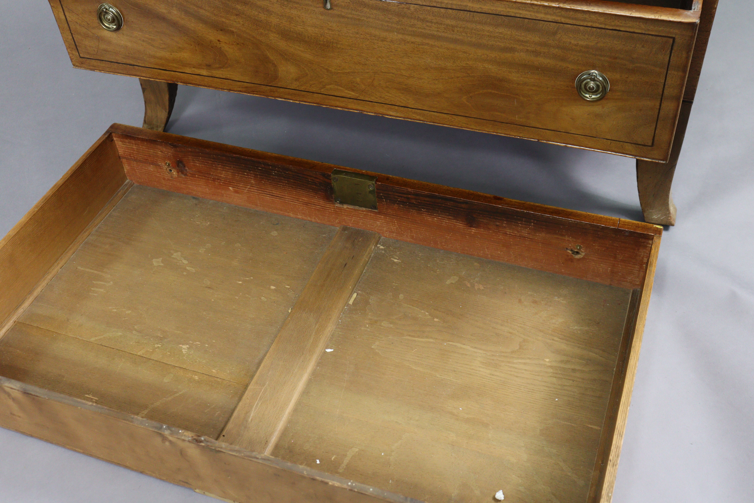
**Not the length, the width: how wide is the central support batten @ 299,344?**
To grasp the central support batten @ 299,344, the gripper must open about 0.07 m.

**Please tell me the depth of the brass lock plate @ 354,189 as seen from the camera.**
The brass lock plate @ 354,189 appears at a camera distance of 1.82 m.

